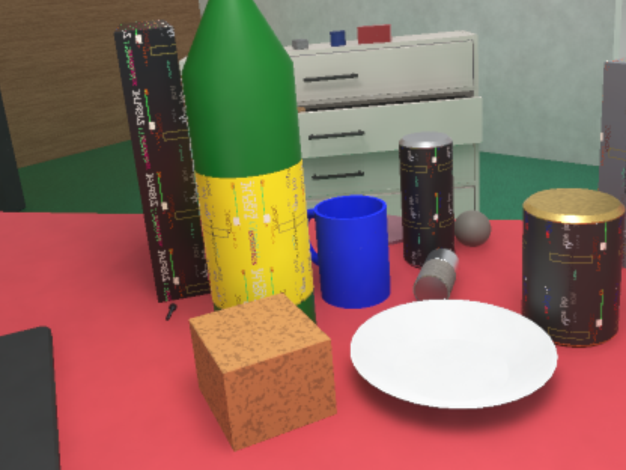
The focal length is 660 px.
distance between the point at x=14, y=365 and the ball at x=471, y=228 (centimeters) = 45.7
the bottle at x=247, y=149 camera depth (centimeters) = 48.4
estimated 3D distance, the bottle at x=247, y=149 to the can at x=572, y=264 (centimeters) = 25.7
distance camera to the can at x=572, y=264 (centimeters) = 49.9
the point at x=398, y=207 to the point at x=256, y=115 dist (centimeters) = 151.7
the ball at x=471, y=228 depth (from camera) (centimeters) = 70.2
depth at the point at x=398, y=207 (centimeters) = 196.5
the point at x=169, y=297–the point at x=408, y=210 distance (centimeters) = 25.5
